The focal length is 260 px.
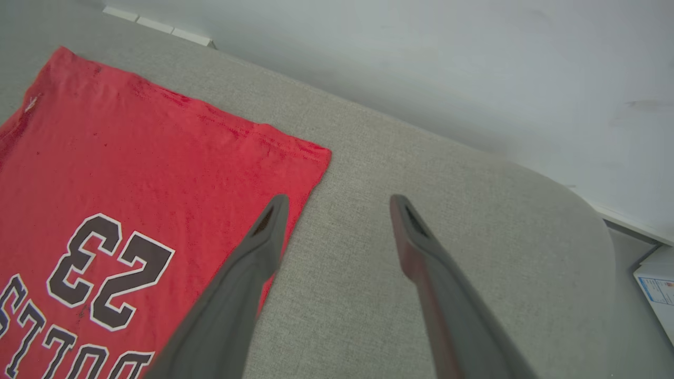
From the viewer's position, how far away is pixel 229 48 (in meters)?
0.513

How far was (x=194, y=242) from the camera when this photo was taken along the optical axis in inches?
9.28

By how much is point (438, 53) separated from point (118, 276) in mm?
462

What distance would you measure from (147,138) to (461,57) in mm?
409

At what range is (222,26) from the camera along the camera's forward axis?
46.0 centimetres

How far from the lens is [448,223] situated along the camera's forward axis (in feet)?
0.889

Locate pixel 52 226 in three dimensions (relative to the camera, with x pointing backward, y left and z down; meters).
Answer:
(-0.228, 0.270, 0.038)

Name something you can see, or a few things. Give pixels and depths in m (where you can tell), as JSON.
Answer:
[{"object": "pale wall", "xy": [420, 63], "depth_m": 0.394}, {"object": "white box", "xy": [657, 284]}, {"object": "grey cushion", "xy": [448, 173], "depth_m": 0.292}]

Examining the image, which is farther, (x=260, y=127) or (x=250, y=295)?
(x=260, y=127)

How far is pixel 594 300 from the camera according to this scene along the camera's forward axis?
272mm

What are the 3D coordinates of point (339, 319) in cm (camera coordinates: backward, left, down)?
(-23.2, -0.3, 12.2)

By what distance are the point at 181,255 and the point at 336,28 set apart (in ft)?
1.216

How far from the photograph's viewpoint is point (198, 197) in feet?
0.815

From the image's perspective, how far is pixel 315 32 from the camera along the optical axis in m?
0.408

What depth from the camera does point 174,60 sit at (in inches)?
11.85

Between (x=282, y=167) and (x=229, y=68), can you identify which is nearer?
(x=282, y=167)

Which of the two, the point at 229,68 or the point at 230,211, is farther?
the point at 229,68

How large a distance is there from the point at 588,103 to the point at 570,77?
6.1 cm
